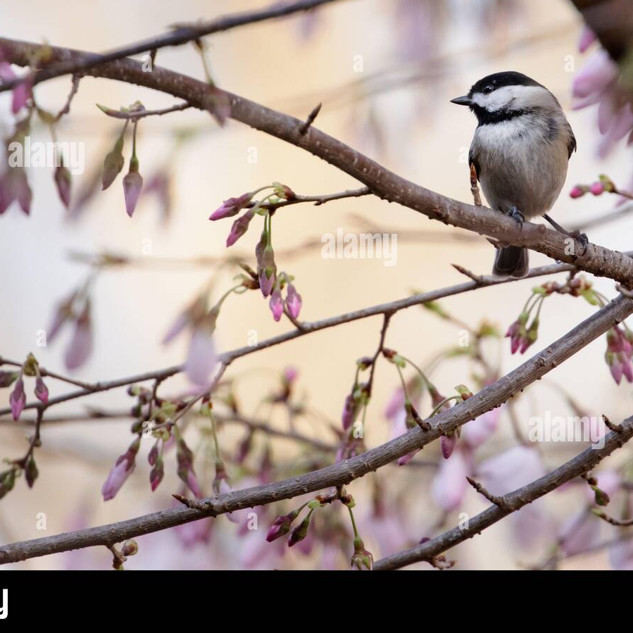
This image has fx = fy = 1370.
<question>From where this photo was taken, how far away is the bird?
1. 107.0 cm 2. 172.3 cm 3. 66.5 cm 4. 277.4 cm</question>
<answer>3. 66.5 cm</answer>
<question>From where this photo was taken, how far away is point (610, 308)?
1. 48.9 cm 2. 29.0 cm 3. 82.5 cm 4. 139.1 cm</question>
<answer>1. 48.9 cm</answer>
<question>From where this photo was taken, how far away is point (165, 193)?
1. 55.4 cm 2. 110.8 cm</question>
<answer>1. 55.4 cm</answer>
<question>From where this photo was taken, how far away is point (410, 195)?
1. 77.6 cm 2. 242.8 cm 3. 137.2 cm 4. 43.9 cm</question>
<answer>4. 43.9 cm</answer>
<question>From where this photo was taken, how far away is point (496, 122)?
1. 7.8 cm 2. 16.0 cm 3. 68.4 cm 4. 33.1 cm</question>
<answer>3. 68.4 cm</answer>
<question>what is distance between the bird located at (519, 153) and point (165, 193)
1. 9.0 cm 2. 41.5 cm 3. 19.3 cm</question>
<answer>3. 19.3 cm</answer>
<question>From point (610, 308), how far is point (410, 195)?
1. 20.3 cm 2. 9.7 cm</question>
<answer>2. 9.7 cm</answer>
